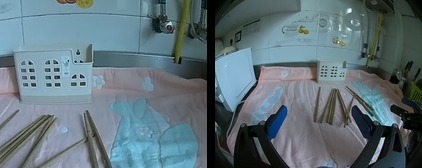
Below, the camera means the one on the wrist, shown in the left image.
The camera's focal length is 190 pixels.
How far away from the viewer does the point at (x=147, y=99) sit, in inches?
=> The point at (x=147, y=99) sits 21.3in from the camera.
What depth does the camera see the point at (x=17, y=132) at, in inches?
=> The point at (x=17, y=132) sits 14.2in from the camera.
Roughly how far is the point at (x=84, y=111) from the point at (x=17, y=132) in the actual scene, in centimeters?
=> Straight-line distance, the point at (x=84, y=111) to the point at (x=17, y=132): 16.8cm.
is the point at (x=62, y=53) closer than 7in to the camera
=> no
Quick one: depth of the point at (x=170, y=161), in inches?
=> The distance between the lens and the point at (x=170, y=161) is 12.2in.
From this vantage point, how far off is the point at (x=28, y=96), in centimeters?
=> The estimated depth of the point at (x=28, y=96) from the camera is 47.4cm.
